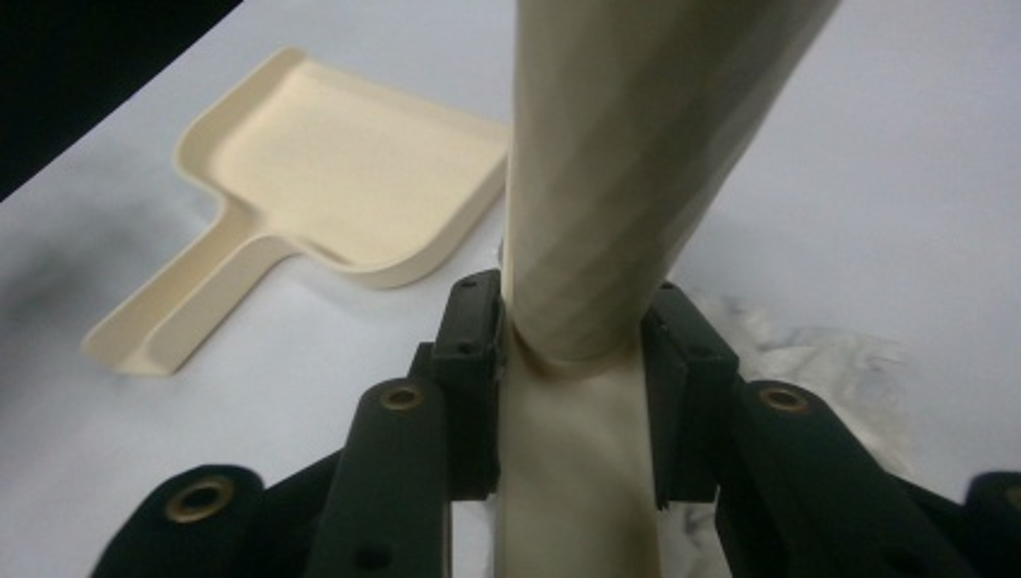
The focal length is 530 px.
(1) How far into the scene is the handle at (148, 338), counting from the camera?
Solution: 20 cm
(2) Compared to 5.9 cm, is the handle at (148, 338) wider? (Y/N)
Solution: N
